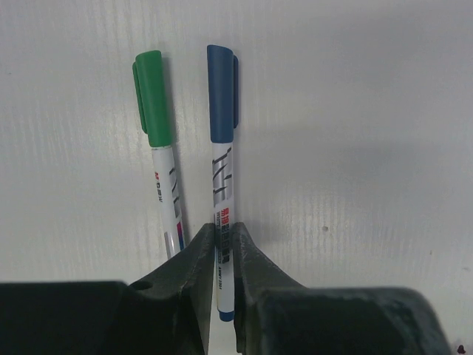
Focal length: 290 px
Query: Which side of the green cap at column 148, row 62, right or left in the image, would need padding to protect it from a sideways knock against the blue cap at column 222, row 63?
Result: Right
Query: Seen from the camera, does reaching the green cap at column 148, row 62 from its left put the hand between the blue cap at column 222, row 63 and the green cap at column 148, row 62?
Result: No
